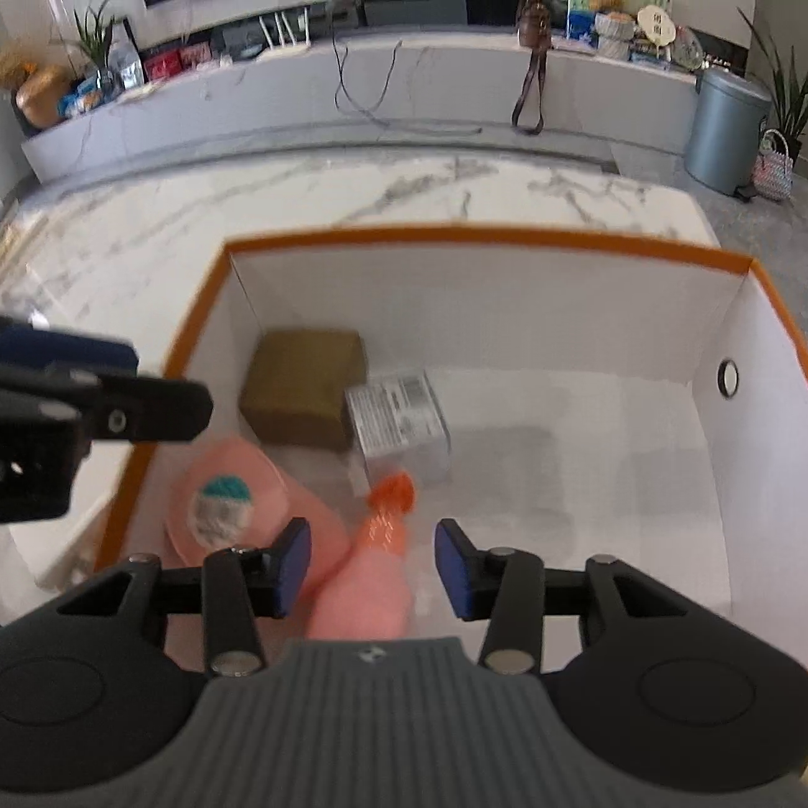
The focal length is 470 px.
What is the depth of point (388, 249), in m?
0.22
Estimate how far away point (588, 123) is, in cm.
123.2
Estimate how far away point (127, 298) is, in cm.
40.4
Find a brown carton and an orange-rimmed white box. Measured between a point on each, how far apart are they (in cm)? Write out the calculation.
Brown carton: pixel (307, 386), depth ≈ 25.2 cm
Orange-rimmed white box: pixel (482, 237), depth ≈ 20.7 cm
Difference across the image ≈ 11.1 cm
Depth difference = 25.2 − 20.7 = 4.5 cm
Total distance = √(difference across the image² + depth difference²) = √(11.1² + 4.5²) = 12.0 cm
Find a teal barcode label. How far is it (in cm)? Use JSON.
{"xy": [233, 498], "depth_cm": 17.4}
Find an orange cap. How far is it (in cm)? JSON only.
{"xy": [392, 493], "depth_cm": 22.7}
